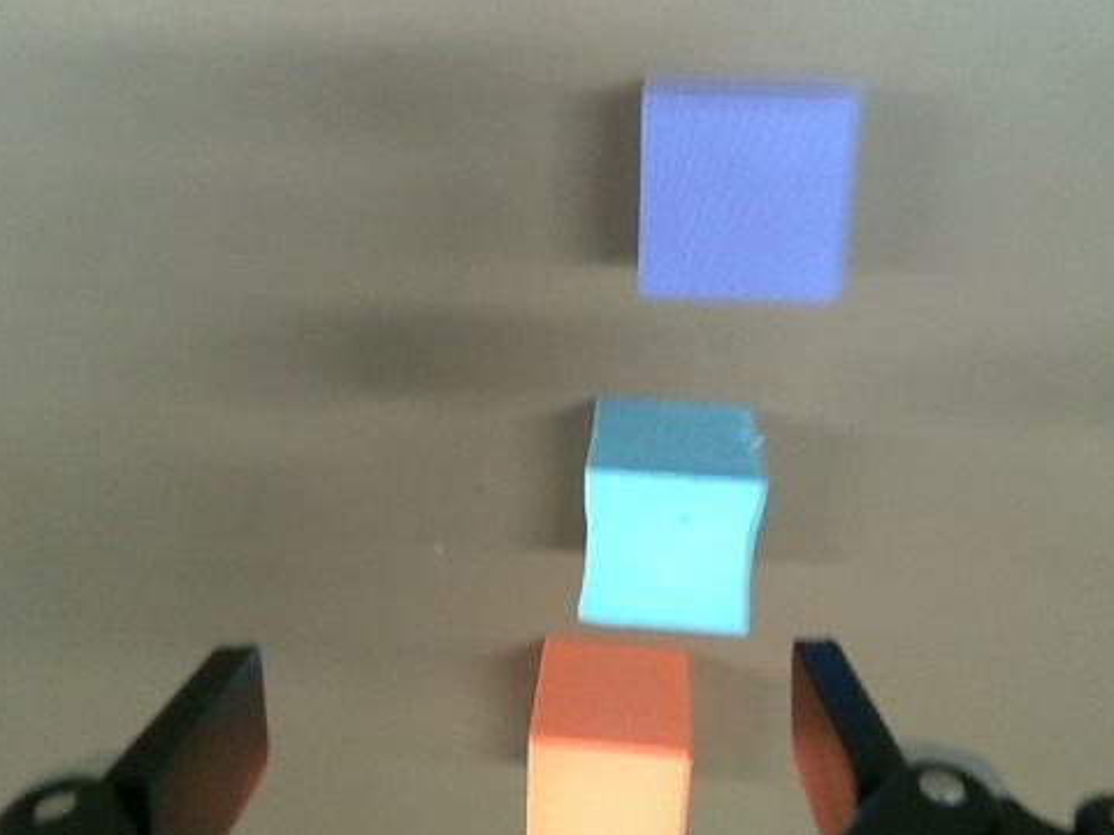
If I'm looking through this camera, how far away is the orange block @ (611, 715)?
A: 14.5 inches
B: 23.4 inches
Answer:
A
how wide would u say the sky-blue block @ (671, 478) is
A: 5.5 inches
B: 2.3 inches
C: 3.6 inches
D: 1.5 inches
Answer:
B
What's the real length of the sky-blue block @ (671, 478), longest dimension?
A: 5.5 inches
B: 3.3 inches
Answer:
B
Measure the sky-blue block @ (671, 478) to the orange block @ (611, 715), straight line.
A: 7.9 inches
B: 3.3 inches
C: 2.1 inches
D: 5.1 inches
Answer:
D
